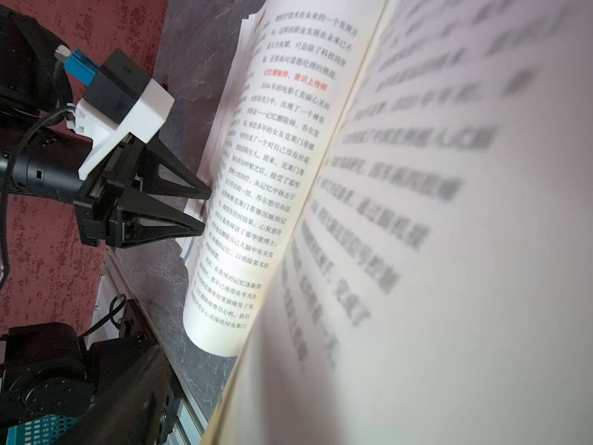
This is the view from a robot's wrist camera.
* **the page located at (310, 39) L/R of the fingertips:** Right
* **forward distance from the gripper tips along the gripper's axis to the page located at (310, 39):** 12 cm
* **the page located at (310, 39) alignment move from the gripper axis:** Right by 3 cm, then up by 11 cm
